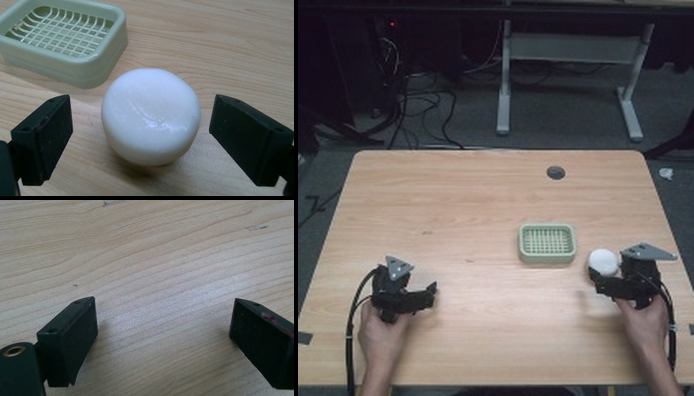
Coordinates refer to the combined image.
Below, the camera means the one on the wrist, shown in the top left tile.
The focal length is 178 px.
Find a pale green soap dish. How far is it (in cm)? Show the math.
Pixel: (59, 38)
Opposite edges: (2, 13), (120, 55)
Apparent size = √((120 - 2)² + (55 - 13)²) = 125 px
Physical size ≈ 12.6 cm
Depth = focal length · physical size / apparent size = 178 · 12.6 / 125 = 17.9 cm
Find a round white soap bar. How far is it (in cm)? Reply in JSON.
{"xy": [151, 117], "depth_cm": 10.7}
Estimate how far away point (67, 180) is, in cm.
12.4
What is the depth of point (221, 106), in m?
0.09
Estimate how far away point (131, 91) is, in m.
0.12
